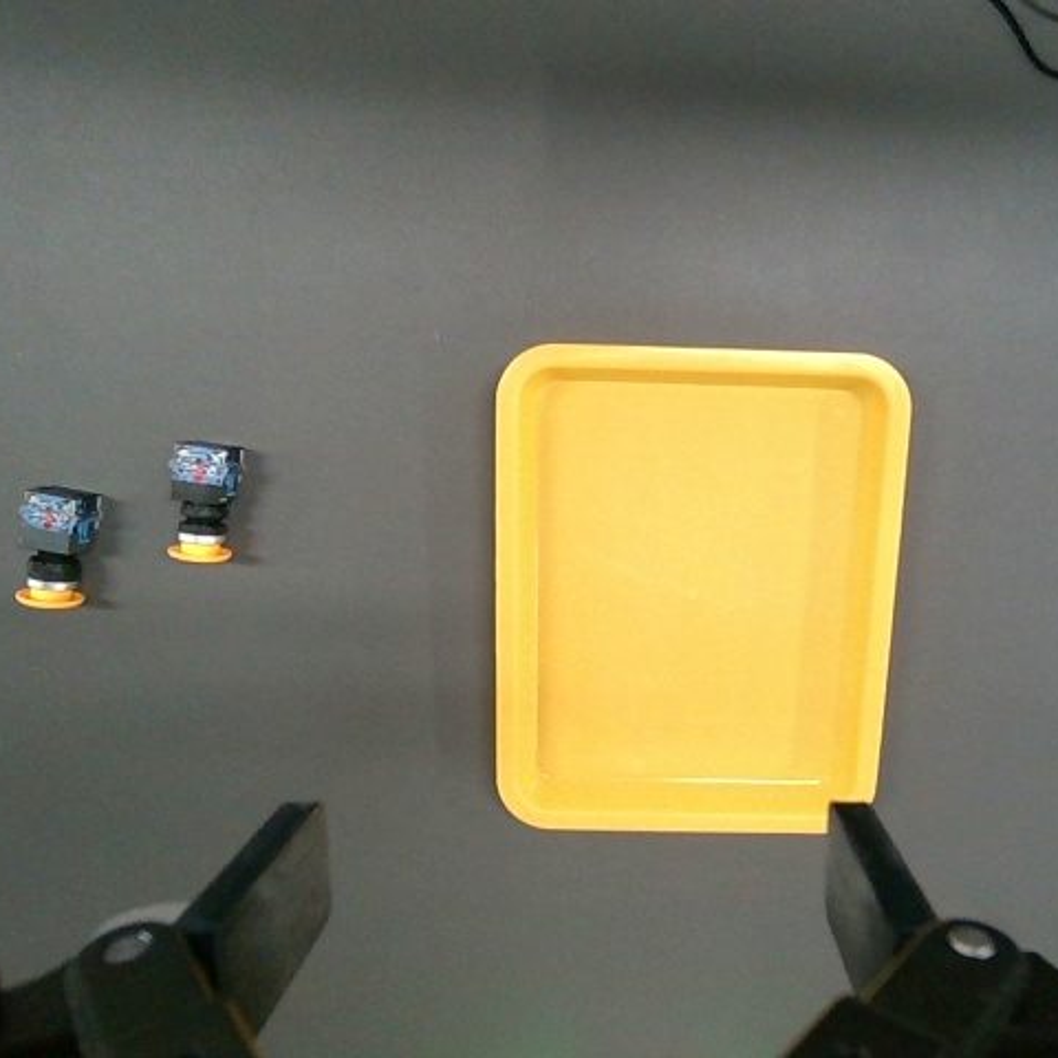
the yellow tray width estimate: 10.4 in
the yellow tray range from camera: 22.9 in
